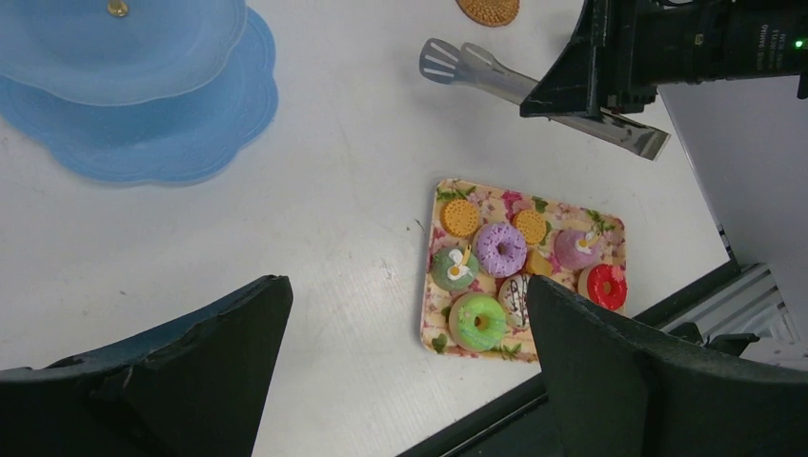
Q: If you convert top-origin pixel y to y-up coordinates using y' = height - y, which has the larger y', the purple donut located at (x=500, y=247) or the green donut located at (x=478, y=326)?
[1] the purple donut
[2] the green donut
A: 1
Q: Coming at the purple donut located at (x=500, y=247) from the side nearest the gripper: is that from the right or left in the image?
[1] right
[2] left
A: 2
